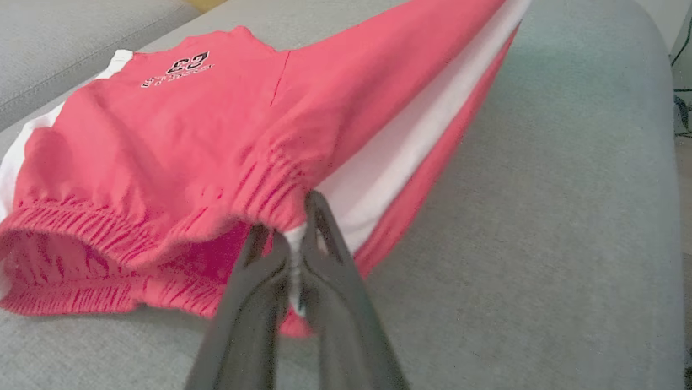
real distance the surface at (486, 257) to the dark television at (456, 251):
not visible
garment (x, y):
(158, 144)
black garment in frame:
N
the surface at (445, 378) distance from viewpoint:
0.172 metres
